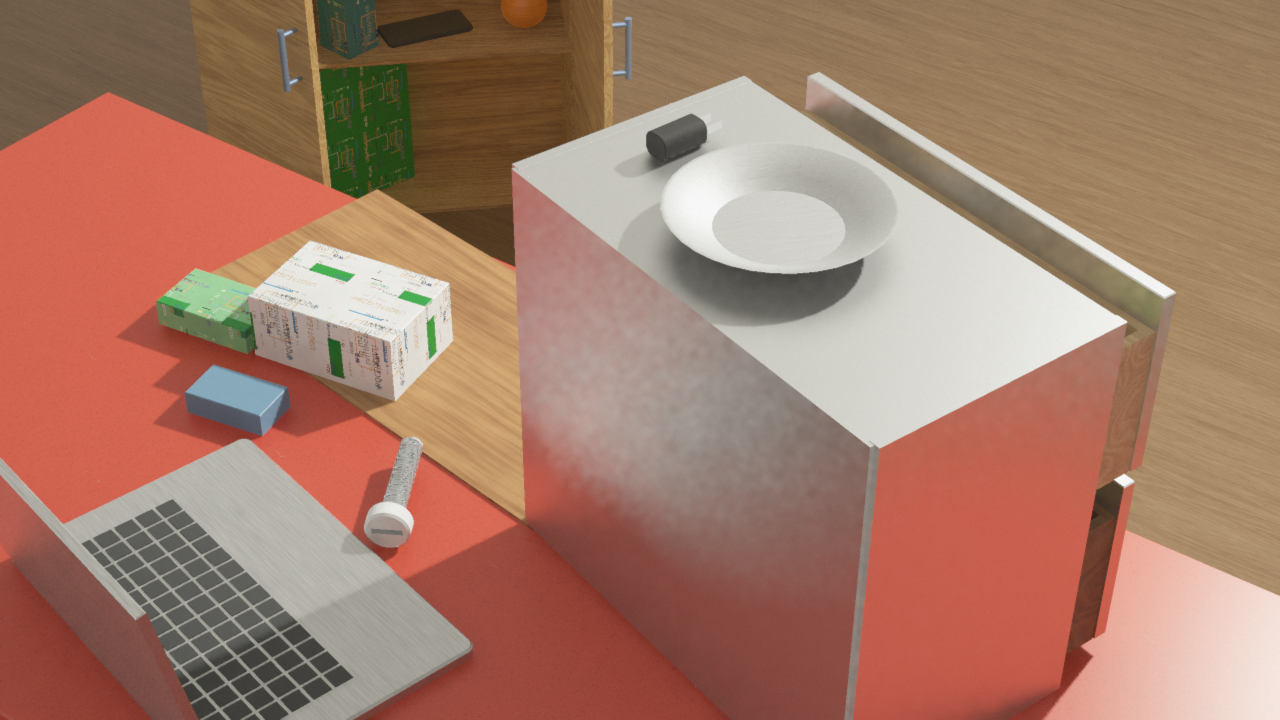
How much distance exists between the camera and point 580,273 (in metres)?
1.46

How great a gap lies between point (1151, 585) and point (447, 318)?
0.66m

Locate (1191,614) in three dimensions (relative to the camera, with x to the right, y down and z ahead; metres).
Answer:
(0.433, 0.200, 1.615)

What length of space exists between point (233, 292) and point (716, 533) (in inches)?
25.96

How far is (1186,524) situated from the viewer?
3056mm

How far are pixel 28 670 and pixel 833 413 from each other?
2.248 feet

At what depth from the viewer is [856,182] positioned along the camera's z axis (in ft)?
4.73

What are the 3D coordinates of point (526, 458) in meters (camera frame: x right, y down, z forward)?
(-0.091, 0.079, 1.645)

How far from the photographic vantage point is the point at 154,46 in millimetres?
4188

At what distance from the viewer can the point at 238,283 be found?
1912 mm

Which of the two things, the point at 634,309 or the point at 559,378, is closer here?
the point at 634,309

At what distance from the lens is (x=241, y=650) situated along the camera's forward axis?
5.121 feet

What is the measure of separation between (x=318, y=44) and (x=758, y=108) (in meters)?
2.13

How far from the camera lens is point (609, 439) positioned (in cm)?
151.4

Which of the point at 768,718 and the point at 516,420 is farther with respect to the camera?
the point at 516,420

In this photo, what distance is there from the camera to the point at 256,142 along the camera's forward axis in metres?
3.44
